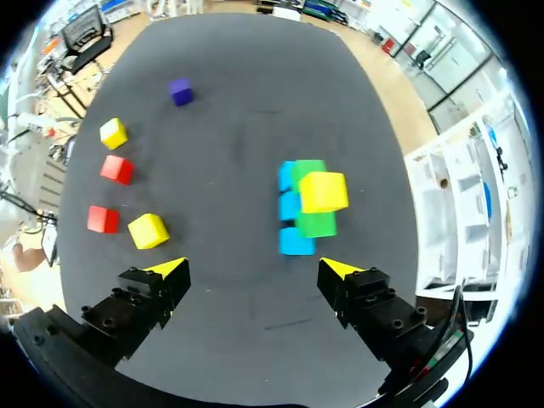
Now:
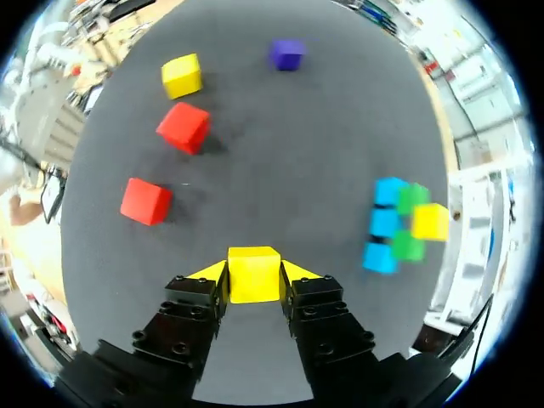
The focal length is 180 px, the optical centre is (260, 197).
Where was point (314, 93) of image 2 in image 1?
[209, 114]
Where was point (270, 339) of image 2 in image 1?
[205, 324]
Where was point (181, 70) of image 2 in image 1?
[110, 130]
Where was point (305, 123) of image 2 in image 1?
[200, 141]
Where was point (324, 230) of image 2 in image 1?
[224, 223]
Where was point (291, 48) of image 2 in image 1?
[183, 84]
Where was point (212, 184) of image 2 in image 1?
[139, 203]
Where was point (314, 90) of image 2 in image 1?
[210, 111]
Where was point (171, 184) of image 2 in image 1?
[116, 207]
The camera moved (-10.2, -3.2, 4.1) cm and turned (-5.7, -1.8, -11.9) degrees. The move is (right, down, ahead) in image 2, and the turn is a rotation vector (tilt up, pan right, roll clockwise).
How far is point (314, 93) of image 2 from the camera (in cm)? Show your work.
Same point in image 1: (209, 114)
Lens distortion: too large to triangulate
Depth ≈ 18.1 cm
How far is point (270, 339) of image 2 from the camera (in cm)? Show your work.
Same point in image 1: (205, 324)
Lens distortion: too large to triangulate
Depth ≈ 15.0 cm
